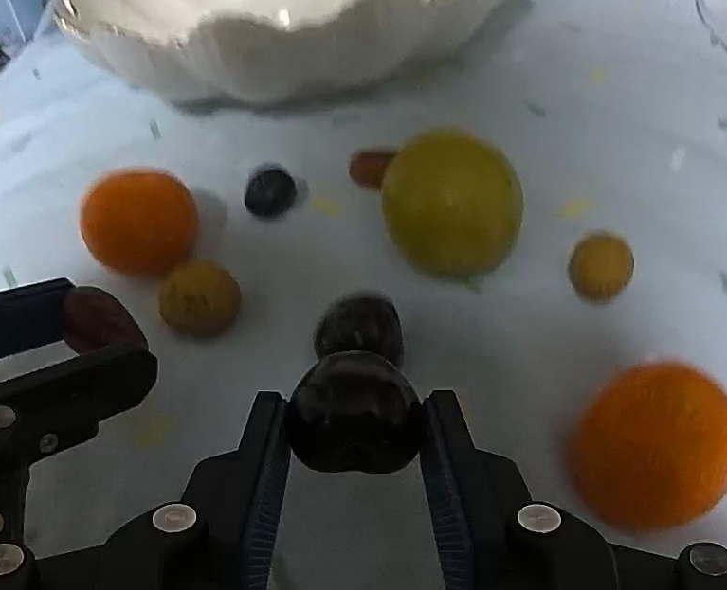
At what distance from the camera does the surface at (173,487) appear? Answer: 0.161 meters
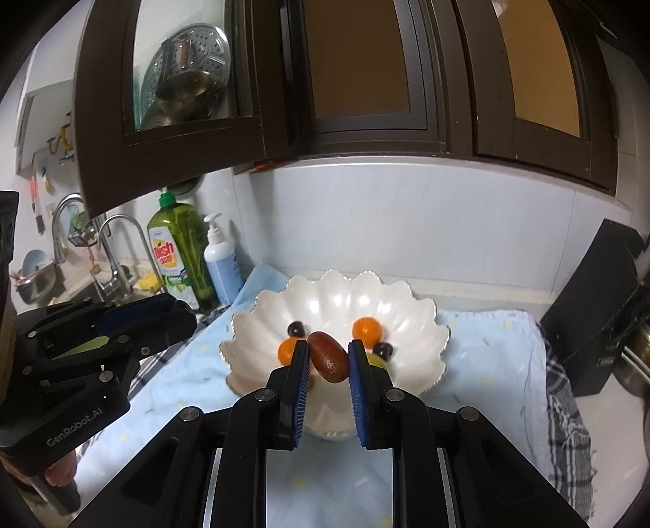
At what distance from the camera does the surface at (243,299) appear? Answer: 0.470 meters
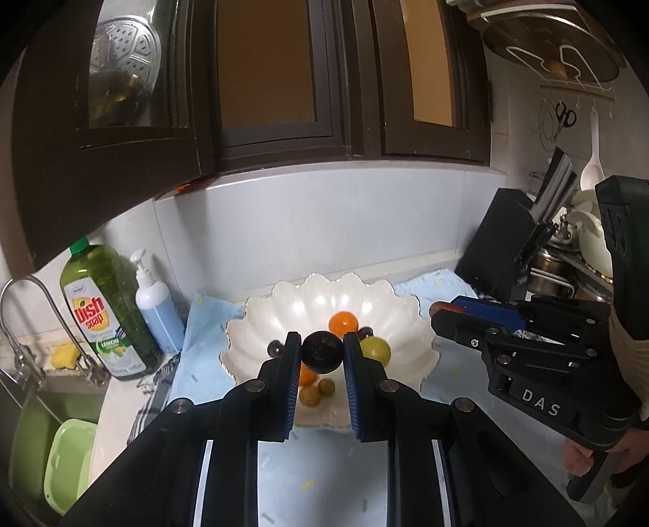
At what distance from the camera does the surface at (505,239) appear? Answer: 0.365 meters
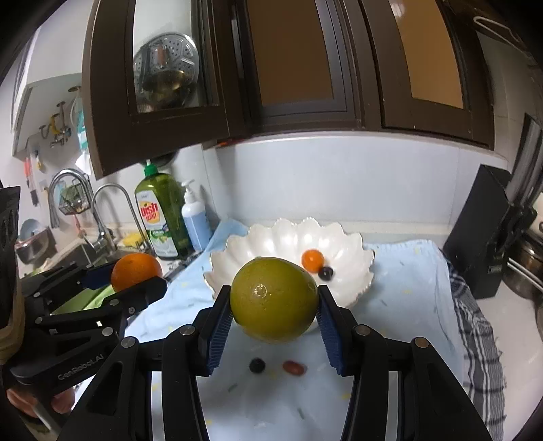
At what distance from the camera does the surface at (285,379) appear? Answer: 0.219 meters
